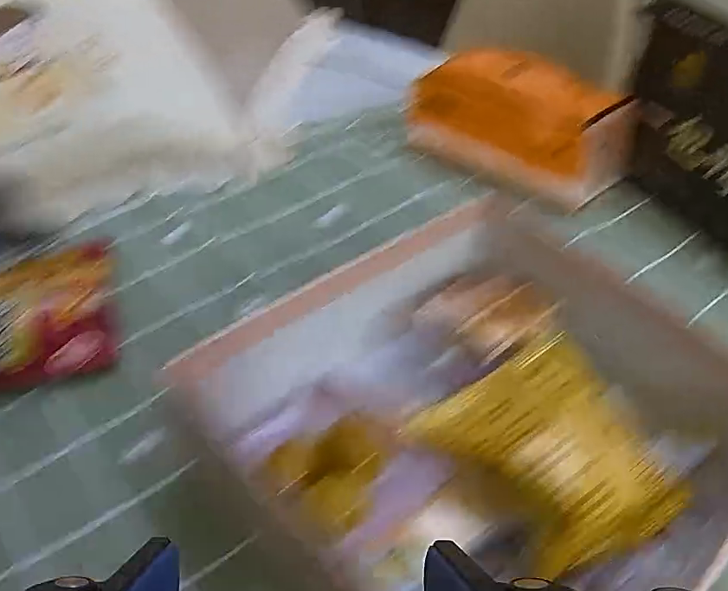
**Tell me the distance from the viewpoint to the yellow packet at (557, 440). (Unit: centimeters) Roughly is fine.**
24 cm.

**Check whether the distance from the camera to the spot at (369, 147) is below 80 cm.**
Yep.

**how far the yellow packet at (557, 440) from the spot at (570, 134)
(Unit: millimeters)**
262 mm.

